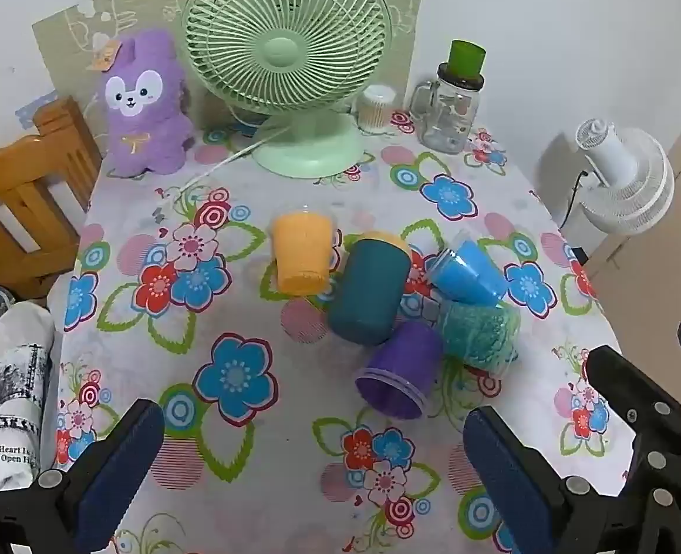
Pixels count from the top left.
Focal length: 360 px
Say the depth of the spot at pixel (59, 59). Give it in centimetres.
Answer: 35.2 centimetres
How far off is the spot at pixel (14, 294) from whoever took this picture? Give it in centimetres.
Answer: 65.1 centimetres
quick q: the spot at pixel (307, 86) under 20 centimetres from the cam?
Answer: nope
